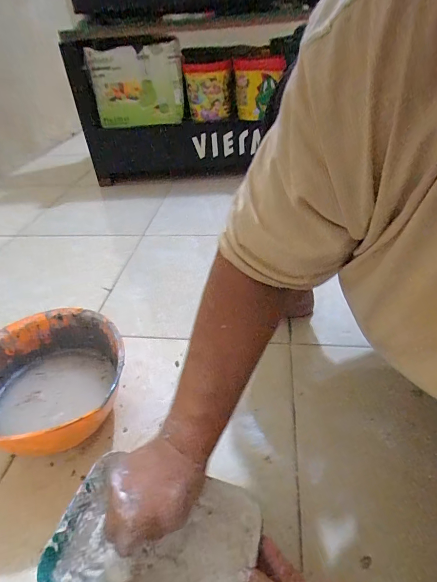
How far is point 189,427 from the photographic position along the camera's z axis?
335 millimetres

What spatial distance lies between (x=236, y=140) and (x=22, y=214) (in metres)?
0.814

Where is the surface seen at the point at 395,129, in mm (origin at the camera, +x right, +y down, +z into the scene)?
(93, -85, 184)

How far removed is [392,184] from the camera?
20.2 cm

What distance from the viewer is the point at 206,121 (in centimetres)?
124.1

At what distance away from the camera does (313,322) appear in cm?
67.8

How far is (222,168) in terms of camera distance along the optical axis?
4.245ft

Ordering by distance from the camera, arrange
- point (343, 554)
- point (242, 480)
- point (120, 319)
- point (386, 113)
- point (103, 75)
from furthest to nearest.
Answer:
point (103, 75), point (120, 319), point (242, 480), point (343, 554), point (386, 113)

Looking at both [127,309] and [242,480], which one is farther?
[127,309]

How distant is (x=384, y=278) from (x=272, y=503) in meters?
0.333

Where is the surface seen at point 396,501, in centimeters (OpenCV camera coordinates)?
(22.0, 26.1, 42.9)

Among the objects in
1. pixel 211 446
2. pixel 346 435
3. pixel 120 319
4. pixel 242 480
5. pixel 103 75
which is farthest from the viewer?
pixel 103 75

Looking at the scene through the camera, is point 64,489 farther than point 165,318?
No

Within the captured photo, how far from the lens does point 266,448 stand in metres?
0.483

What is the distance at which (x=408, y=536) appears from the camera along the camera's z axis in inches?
15.57

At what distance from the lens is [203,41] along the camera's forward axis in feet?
4.089

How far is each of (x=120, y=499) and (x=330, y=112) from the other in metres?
0.348

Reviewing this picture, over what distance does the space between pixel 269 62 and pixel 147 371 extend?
108.6cm

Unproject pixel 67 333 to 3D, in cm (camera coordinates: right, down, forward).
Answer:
(-24.9, 6.9, 57.2)

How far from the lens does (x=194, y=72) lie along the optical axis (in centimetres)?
121.3

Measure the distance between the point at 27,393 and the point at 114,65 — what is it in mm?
1105

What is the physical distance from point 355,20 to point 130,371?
1.819ft

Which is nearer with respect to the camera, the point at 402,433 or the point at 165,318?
the point at 402,433
